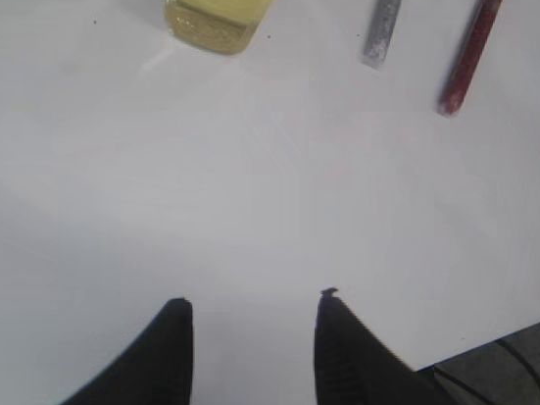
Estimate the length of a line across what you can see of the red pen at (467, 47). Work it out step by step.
True span ≈ 1.7 cm
Opposite edges: (460, 45), (482, 53)
Apparent span = √((482 - 460)² + (53 - 45)²) = 23 px
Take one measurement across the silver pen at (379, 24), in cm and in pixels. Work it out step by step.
True span ≈ 1.7 cm
Opposite edges: (370, 22), (393, 28)
Apparent span = √((393 - 370)² + (28 - 22)²) = 24 px
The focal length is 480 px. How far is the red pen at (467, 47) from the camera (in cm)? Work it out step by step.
Depth = focal length × true span / apparent span = 480 × 1.7 / 23 = 35.5 cm
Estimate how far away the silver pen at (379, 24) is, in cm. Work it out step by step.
Depth = focal length × true span / apparent span = 480 × 1.7 / 24 = 34.0 cm
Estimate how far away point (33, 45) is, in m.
0.302
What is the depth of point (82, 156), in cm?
30.4
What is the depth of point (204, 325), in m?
0.313
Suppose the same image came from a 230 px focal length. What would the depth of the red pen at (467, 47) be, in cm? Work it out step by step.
Depth = focal length × true span / apparent span = 230 × 1.7 / 23 = 17.0 cm
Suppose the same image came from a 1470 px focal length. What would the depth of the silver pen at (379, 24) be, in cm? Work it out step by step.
Depth = focal length × true span / apparent span = 1470 × 1.7 / 24 = 104.1 cm
